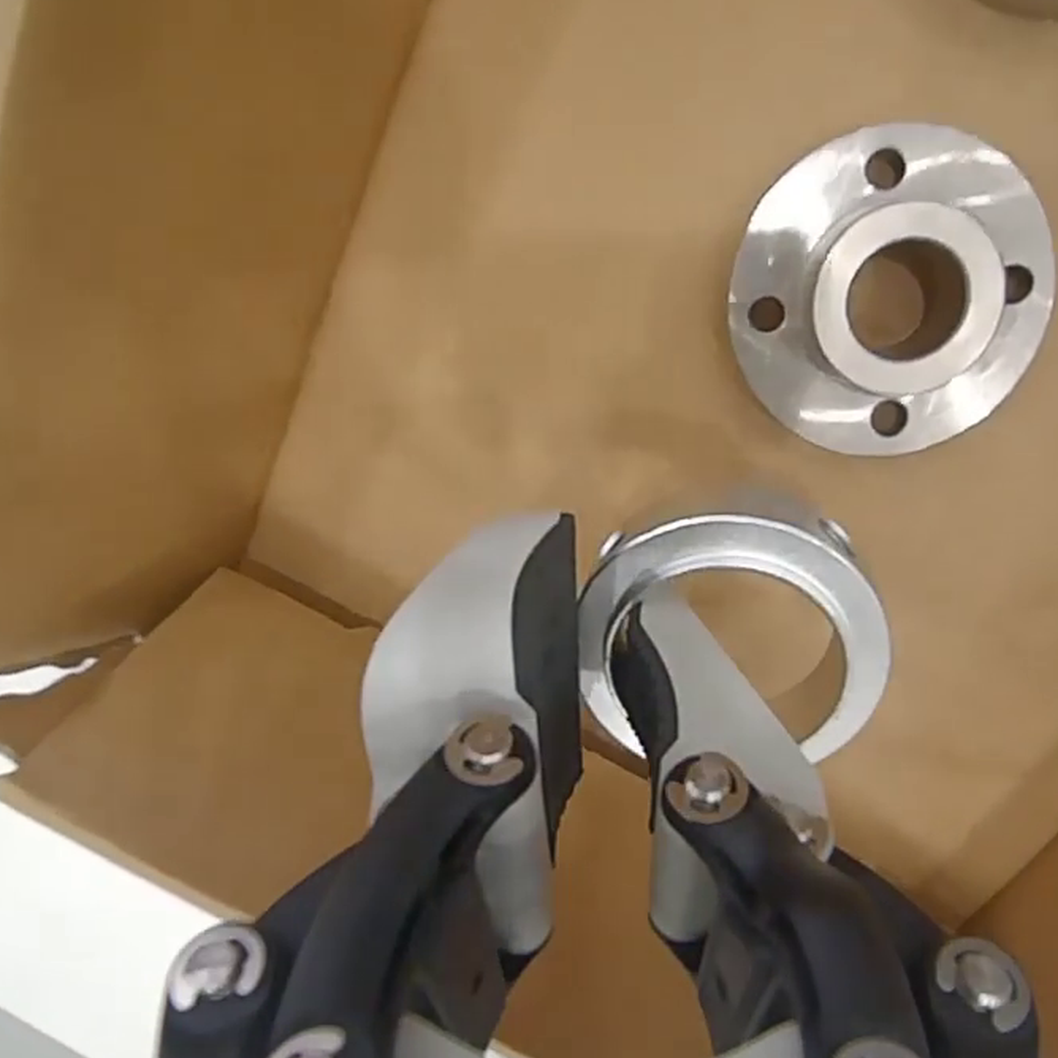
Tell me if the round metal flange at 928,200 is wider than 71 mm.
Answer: nope
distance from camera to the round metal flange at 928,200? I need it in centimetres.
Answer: Somewhere near 12.6 cm.
